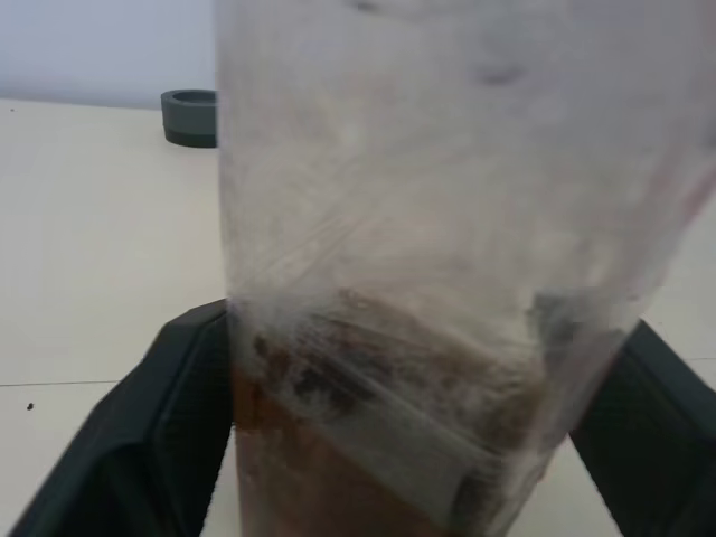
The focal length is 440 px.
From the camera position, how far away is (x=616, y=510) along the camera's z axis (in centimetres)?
7.3

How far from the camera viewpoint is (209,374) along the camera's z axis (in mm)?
74

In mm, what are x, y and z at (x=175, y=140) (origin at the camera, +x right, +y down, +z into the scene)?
(-169, -118, 396)

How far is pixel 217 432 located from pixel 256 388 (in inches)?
0.66

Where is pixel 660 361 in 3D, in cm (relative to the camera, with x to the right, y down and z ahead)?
(4.7, 1.4, 7.0)

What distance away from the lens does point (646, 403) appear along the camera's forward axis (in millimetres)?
67

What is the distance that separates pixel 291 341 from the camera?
6.6cm

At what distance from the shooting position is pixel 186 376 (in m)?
0.07

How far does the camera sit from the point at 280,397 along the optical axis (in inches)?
2.57

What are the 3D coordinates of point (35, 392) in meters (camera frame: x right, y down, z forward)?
(-0.115, 0.043, 0.153)

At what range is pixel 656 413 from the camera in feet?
0.21

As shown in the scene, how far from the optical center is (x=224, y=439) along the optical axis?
0.08 m

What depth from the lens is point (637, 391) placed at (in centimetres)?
6.9
